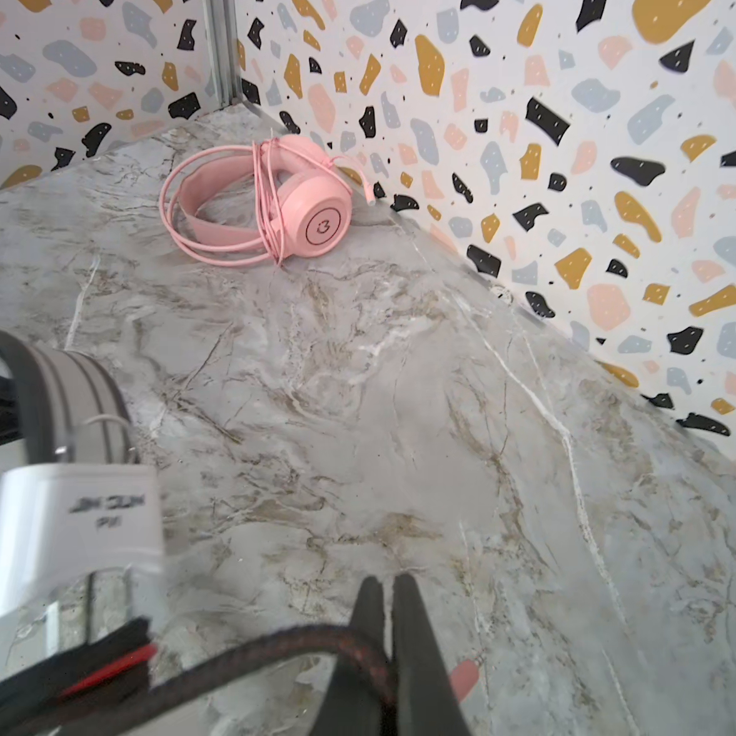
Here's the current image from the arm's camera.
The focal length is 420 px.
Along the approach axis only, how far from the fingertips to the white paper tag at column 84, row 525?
0.024 m.
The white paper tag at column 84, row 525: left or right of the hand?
Left.
